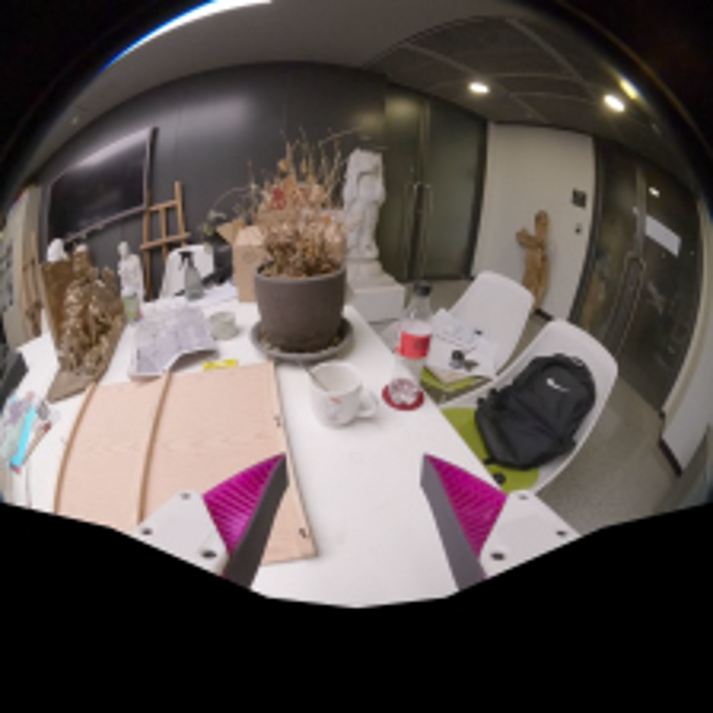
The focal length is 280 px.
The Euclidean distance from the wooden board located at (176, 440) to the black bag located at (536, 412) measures 949 mm.
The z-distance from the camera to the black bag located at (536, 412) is 730 mm.
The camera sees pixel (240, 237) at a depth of 830 mm.
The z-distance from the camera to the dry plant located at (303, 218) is 581 mm.
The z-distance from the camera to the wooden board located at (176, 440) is 414 mm.
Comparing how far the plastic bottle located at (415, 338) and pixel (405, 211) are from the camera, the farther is pixel (405, 211).
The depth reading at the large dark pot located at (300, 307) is 578 mm.
